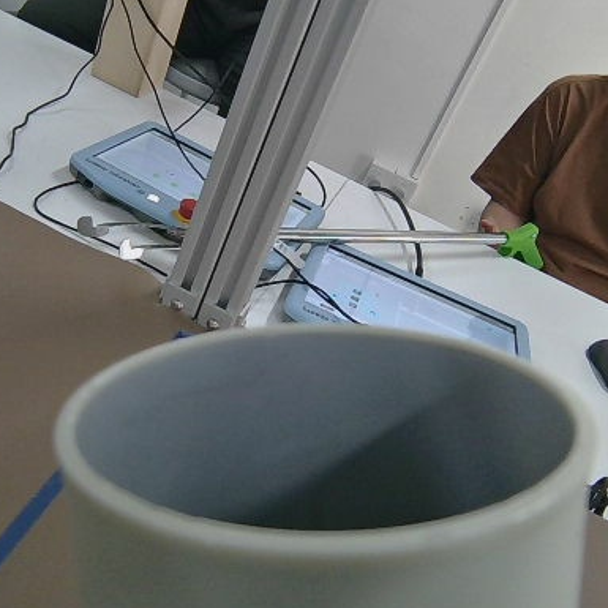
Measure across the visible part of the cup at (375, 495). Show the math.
Real span: about 7.8 cm
Endpoints: (70, 495), (583, 495)
Span in the image = 583 - 70 = 513 px
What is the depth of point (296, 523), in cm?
16.0
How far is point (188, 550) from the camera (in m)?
0.095
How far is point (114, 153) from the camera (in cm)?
95.4
